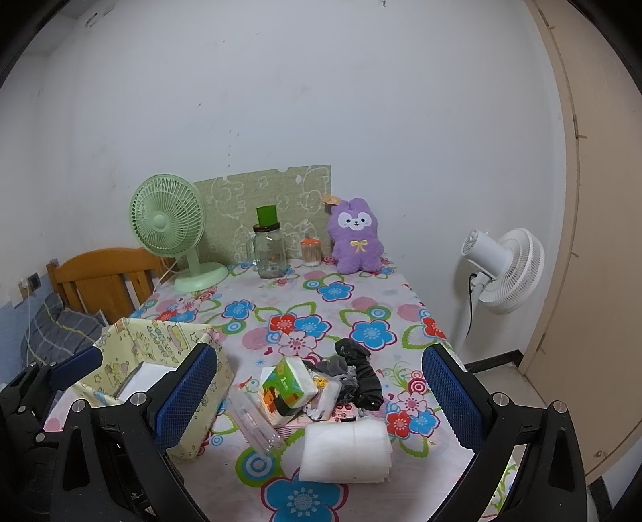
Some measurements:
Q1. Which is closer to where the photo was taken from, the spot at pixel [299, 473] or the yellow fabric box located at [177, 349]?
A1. the spot at pixel [299, 473]

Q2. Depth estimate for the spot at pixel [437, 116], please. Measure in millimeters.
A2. approx. 595 mm

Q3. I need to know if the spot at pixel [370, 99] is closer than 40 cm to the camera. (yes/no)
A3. no

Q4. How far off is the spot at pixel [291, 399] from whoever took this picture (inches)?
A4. approx. 9.1 in

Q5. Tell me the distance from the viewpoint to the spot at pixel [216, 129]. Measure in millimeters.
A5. approx. 609 mm

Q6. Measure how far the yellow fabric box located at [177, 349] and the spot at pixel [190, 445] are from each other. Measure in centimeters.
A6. approx. 15.7 cm

